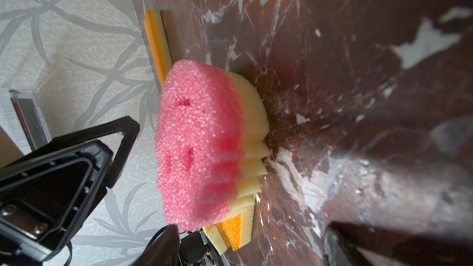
Would you say the round pink sponge is less than 2 centimeters from the gripper's fingertips? (yes/no)
No.
